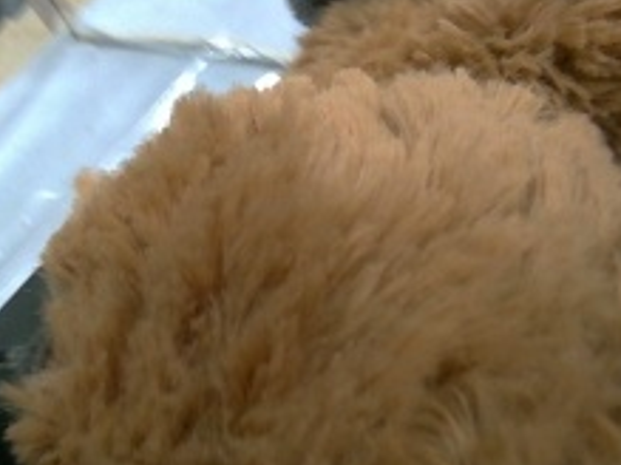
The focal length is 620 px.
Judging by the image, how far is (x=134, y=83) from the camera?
348 mm

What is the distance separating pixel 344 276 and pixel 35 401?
0.128 ft

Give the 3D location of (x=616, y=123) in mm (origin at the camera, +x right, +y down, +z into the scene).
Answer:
(63, -23, 134)

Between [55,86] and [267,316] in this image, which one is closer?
[267,316]

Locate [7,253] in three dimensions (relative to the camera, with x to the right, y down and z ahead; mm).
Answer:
(-147, 10, 286)

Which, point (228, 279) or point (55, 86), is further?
point (55, 86)

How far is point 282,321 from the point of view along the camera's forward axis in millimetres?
69

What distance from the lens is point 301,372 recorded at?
0.066 m

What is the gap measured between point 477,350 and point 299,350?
0.75 inches

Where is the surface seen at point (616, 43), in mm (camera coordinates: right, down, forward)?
(60, -37, 127)

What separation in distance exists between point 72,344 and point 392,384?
0.039m

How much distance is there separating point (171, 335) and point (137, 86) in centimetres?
30.3

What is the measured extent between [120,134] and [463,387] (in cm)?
29.3

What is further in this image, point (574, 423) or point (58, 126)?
point (58, 126)

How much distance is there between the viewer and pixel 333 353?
67 mm

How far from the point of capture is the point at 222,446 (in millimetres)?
62

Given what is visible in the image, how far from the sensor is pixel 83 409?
6.7 cm

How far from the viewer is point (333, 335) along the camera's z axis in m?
0.068

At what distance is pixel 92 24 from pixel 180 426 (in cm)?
38.0

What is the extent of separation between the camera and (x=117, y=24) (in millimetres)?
384

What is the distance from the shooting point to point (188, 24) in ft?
1.219
